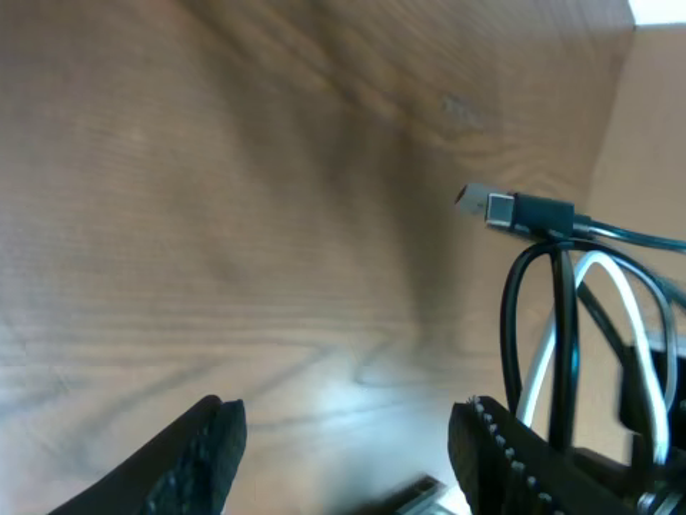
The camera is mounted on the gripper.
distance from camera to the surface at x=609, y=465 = 19.1 cm
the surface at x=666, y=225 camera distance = 75.4 cm
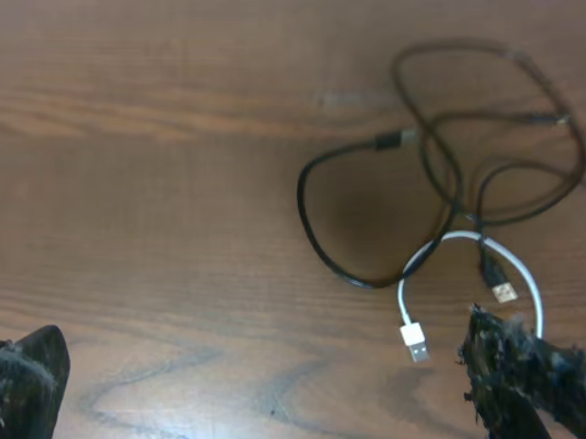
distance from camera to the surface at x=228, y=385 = 29.2 cm
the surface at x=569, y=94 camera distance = 36.4 cm
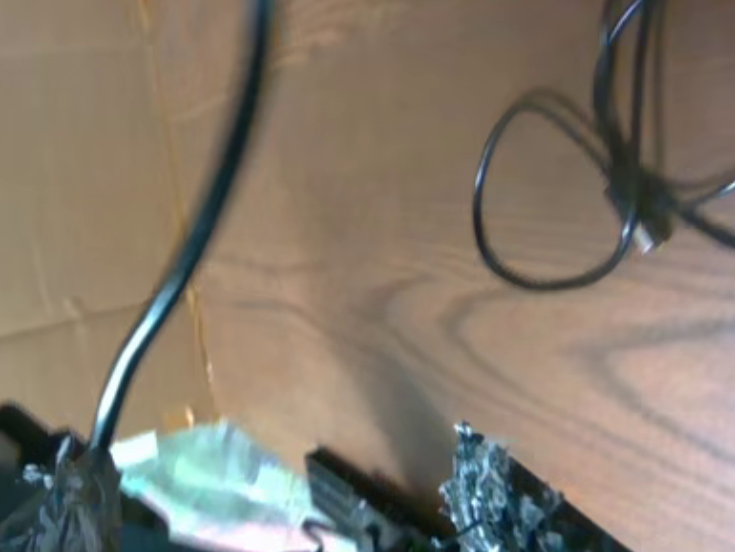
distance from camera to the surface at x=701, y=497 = 31.3 cm
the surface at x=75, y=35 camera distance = 80.9 cm
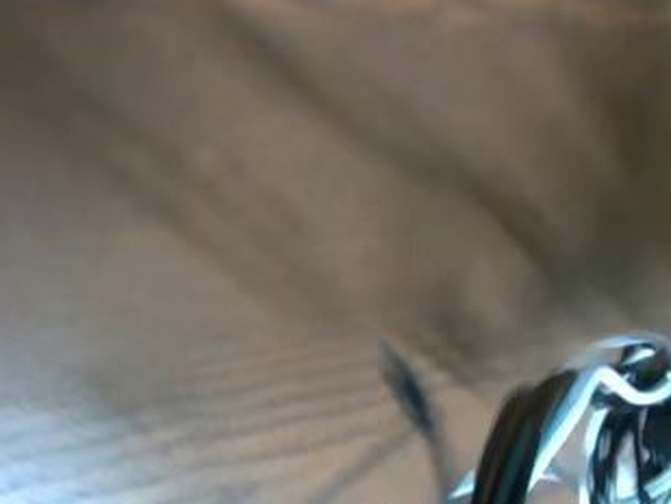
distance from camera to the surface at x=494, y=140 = 34.2 cm
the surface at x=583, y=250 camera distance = 37.1 cm
